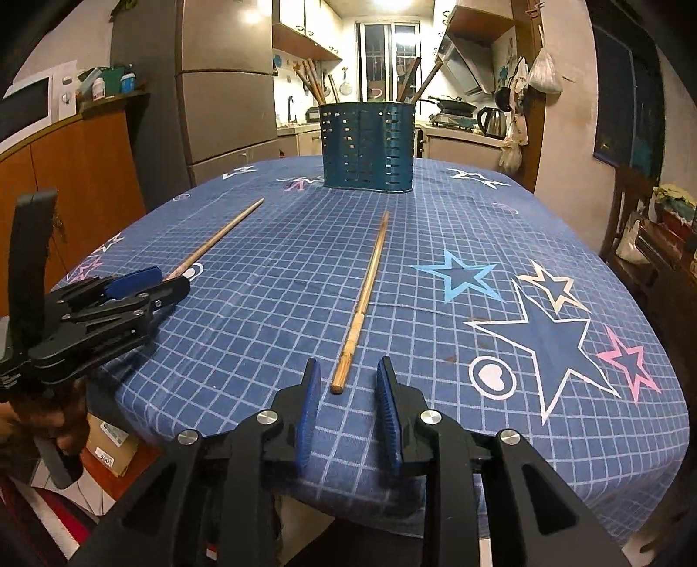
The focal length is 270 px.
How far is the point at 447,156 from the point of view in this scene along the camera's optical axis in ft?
4.413

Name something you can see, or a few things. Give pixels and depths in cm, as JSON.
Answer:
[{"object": "teal perforated utensil holder", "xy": [368, 146], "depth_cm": 35.2}]

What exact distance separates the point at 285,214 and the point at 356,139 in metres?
0.162

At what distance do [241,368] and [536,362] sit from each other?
0.172 metres

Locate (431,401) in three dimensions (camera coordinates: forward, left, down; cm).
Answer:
(11.8, -4.0, 5.0)

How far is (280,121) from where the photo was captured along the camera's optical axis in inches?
82.28

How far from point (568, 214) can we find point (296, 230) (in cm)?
157.2

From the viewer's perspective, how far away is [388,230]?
10.62 inches

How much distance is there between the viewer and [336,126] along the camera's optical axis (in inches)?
13.70

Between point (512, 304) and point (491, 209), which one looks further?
point (491, 209)

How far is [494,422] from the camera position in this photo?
0.103 metres

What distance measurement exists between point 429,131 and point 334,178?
4.153 feet

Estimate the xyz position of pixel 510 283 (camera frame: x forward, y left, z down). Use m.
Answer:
(0.189, -0.132, -0.011)

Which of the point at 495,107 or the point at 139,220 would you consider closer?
the point at 139,220

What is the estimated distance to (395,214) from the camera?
308mm

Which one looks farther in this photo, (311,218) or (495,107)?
(495,107)

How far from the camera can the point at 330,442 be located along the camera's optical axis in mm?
103

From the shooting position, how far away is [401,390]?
3.72 inches
